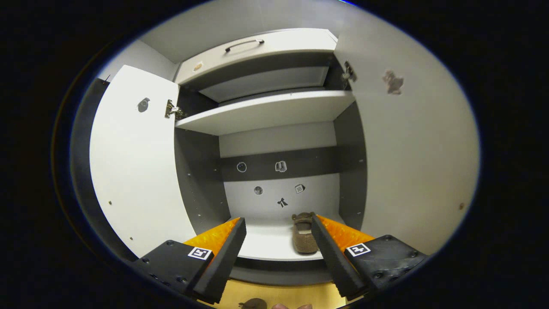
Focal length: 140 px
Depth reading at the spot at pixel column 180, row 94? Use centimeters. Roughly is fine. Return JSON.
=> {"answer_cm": 31}
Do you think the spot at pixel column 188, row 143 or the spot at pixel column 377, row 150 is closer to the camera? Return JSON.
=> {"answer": "spot at pixel column 377, row 150"}
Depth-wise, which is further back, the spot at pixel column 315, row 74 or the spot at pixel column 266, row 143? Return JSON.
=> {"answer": "spot at pixel column 266, row 143"}
